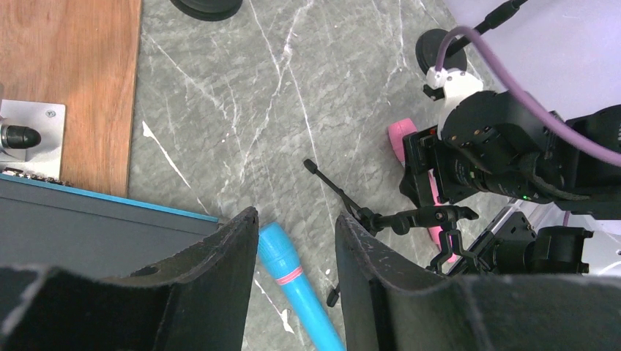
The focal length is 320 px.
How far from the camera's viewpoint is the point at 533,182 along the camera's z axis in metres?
0.261

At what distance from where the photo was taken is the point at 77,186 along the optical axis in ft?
1.113

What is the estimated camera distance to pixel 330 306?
0.421m

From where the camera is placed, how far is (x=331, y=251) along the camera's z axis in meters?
0.444

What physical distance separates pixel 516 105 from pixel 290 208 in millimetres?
285

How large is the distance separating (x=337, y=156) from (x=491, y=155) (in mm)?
237

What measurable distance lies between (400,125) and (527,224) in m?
0.332

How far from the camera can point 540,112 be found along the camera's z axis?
9.41 inches

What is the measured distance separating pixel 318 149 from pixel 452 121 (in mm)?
214

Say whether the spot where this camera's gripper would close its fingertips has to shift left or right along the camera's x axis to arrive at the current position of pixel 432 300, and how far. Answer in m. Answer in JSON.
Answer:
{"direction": "right", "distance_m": 0.021}

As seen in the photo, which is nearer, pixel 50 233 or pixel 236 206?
pixel 50 233

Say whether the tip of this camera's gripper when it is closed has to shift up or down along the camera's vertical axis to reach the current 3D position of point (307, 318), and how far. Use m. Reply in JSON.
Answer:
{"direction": "down", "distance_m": 0.155}

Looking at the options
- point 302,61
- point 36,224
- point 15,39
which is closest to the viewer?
point 36,224

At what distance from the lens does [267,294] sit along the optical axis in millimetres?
402

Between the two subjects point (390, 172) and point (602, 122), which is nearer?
point (602, 122)

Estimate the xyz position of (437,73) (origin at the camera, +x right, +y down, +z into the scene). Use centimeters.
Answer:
(14.8, -12.0, 36.4)

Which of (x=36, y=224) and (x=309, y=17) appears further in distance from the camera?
(x=309, y=17)

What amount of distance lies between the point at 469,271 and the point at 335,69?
0.393 meters

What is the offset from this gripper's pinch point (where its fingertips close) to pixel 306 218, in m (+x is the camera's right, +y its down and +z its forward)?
(0.002, 0.039, 0.291)

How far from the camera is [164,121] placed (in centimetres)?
39.6

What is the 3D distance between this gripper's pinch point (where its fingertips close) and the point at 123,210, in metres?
0.238

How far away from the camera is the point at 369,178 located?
1.602ft

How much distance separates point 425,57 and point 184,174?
452mm

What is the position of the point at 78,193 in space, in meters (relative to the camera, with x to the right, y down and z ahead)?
(-0.219, 0.015, 0.296)

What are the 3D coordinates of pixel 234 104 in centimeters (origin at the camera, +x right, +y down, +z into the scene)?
(-10.3, -10.0, 43.3)

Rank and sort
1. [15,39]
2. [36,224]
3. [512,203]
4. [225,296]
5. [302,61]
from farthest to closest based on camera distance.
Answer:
[512,203]
[302,61]
[15,39]
[36,224]
[225,296]

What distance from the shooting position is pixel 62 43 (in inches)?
14.13
